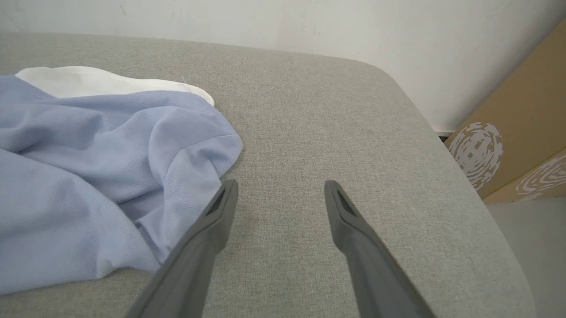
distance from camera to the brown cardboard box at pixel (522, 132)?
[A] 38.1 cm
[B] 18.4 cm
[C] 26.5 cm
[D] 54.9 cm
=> [D] 54.9 cm
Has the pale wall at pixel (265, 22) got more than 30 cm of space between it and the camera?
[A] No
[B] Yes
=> [B] Yes
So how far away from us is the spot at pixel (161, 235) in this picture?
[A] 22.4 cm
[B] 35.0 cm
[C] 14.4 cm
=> [C] 14.4 cm
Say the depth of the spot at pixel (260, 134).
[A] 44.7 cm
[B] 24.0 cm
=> [B] 24.0 cm
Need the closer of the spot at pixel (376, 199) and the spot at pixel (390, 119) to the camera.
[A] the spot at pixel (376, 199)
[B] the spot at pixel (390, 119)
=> [A] the spot at pixel (376, 199)
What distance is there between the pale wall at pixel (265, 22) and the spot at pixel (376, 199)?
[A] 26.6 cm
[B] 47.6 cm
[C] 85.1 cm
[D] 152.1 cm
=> [B] 47.6 cm
